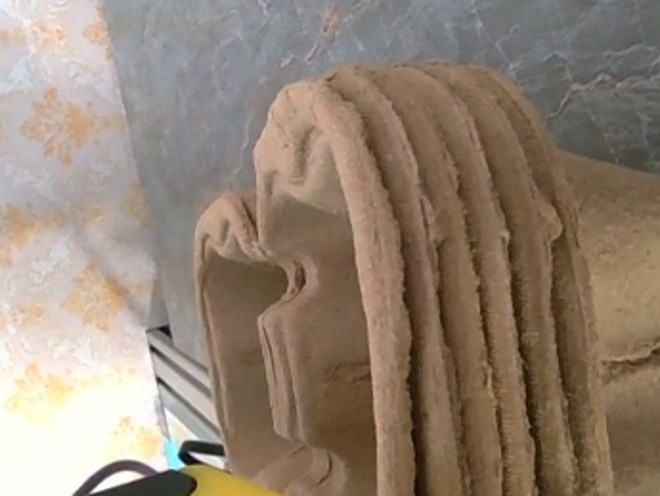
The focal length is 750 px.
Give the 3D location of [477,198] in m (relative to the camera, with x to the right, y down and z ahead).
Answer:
(0.019, -0.006, 0.093)

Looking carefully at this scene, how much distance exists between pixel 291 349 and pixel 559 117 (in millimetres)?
90

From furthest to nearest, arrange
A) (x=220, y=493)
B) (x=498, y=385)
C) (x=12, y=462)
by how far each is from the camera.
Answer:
(x=12, y=462)
(x=220, y=493)
(x=498, y=385)

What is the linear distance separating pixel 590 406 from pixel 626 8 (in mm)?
103

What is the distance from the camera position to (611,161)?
6.77 inches

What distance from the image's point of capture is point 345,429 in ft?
0.501

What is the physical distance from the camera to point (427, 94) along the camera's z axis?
100 millimetres

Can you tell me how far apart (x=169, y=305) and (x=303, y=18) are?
33.8cm

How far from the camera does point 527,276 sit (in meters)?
0.094

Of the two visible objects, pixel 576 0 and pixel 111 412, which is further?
pixel 111 412

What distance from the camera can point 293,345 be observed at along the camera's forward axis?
0.152m

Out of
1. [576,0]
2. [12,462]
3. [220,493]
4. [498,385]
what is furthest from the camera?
[12,462]

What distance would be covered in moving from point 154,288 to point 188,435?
136mm

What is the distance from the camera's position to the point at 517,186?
95 millimetres

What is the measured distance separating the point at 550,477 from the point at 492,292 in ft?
0.085

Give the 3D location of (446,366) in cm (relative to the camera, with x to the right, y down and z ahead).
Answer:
(1.4, 1.4, 8.9)

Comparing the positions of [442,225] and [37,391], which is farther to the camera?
[37,391]

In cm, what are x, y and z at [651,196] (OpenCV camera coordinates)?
(5.7, -0.9, 12.9)

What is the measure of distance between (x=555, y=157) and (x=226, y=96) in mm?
302

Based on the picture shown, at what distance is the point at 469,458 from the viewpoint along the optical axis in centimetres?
9.0

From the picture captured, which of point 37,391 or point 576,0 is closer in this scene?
point 576,0

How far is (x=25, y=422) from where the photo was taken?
638 mm

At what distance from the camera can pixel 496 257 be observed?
0.092 meters
